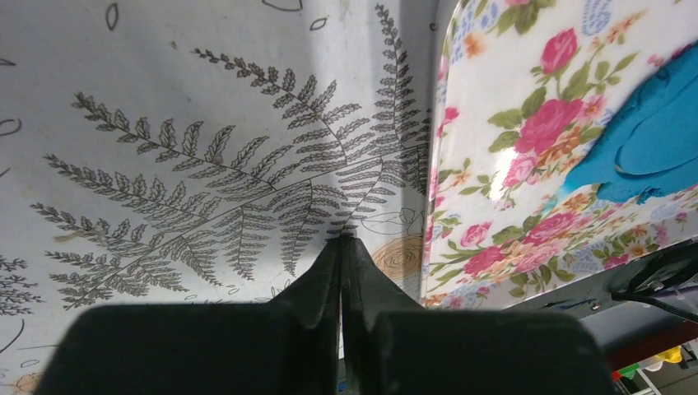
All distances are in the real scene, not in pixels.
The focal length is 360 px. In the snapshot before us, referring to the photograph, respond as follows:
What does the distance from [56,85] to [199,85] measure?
1.13 inches

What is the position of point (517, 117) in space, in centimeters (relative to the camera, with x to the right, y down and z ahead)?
(5.8, -2.9, 12.2)

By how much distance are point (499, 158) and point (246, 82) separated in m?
0.096

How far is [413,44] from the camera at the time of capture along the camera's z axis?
93mm

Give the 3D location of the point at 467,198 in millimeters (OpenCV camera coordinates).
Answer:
(49, -1, 148)

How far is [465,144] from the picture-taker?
12.4 centimetres

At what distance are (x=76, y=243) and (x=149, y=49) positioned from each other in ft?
0.225

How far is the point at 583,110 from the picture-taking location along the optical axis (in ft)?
0.422

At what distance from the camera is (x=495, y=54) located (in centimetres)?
10.0

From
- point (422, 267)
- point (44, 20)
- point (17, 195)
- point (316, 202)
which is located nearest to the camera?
point (44, 20)

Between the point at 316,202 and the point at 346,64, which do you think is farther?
the point at 316,202

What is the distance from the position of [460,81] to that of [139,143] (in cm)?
9.0

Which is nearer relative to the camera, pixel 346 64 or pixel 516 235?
pixel 346 64

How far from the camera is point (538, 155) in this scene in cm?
14.1

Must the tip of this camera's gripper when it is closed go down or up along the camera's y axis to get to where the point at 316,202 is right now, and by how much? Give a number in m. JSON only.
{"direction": "up", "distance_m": 0.018}

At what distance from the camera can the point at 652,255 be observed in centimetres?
30.3

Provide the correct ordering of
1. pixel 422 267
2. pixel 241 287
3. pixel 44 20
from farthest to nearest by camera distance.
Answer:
pixel 422 267, pixel 241 287, pixel 44 20

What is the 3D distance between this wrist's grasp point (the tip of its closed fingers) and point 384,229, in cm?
1.8

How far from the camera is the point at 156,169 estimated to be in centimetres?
9.7

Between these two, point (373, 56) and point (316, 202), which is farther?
point (316, 202)

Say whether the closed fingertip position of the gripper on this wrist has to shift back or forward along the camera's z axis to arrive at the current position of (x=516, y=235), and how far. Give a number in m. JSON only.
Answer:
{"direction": "forward", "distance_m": 0.039}

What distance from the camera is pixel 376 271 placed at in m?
0.100

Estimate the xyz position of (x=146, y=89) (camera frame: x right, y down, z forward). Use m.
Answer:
(-0.047, -0.026, 0.081)

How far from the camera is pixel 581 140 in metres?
0.142

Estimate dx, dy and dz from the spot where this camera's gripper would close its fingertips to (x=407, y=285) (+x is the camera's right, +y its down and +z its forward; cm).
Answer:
(3.4, 2.8, 4.9)

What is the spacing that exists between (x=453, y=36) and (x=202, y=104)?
0.067 m

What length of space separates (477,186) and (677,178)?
0.129 m
